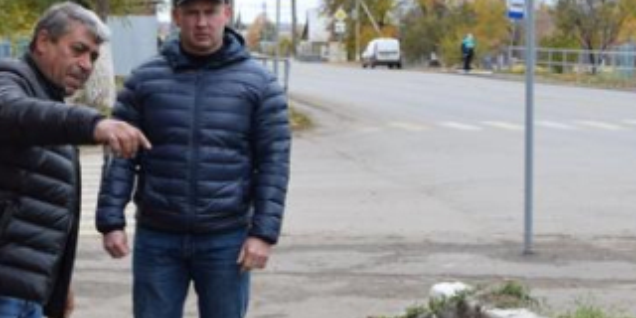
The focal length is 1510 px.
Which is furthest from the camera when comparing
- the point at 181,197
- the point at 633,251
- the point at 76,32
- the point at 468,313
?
the point at 633,251

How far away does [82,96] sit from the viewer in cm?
2444

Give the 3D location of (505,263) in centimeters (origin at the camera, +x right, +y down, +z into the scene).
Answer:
(135, 75, 1093)

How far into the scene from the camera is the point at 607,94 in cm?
4023

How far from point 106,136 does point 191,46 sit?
1.38m

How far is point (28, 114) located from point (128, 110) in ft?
4.42

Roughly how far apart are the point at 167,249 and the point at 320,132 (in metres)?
21.0

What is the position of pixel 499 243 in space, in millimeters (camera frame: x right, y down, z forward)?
(1436, 670, 11987)

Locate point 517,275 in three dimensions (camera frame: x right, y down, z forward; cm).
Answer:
(136, 80, 1036)

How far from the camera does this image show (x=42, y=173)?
4.49 metres

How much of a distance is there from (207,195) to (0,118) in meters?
1.29

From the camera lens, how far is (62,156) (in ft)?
15.0

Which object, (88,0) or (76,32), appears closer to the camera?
(76,32)

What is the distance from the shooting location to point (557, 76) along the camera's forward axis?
54.4 m

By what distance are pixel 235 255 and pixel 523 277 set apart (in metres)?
5.07

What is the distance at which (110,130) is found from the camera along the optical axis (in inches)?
163

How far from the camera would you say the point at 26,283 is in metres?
4.45

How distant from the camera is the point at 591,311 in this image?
281 inches

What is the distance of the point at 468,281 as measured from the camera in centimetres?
1009

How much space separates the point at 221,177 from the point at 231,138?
0.49ft

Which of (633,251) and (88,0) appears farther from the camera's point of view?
(88,0)

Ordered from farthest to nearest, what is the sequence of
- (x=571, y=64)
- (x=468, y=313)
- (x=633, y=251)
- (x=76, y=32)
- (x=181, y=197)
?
(x=571, y=64) > (x=633, y=251) > (x=468, y=313) > (x=181, y=197) > (x=76, y=32)
